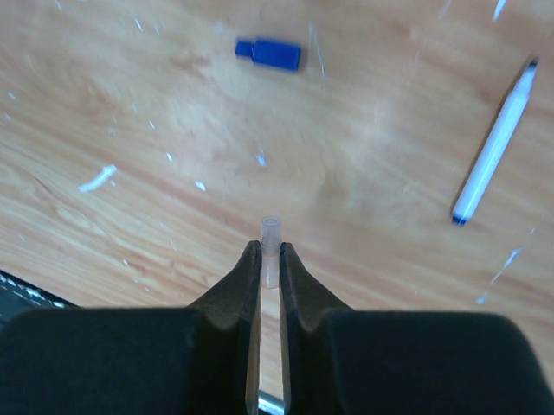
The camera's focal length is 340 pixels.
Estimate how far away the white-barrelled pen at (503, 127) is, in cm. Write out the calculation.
Physical size ≈ 8.7 cm
Edge pixels: (458, 224), (536, 60)
Size in pixels = sqrt((536 - 458)^2 + (224 - 60)^2) = 182 px
Depth = focal length * physical size / size in pixels = 340 * 8.7 / 182 = 16.3 cm
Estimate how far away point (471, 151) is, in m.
0.180
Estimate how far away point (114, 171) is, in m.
0.217
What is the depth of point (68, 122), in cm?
21.1
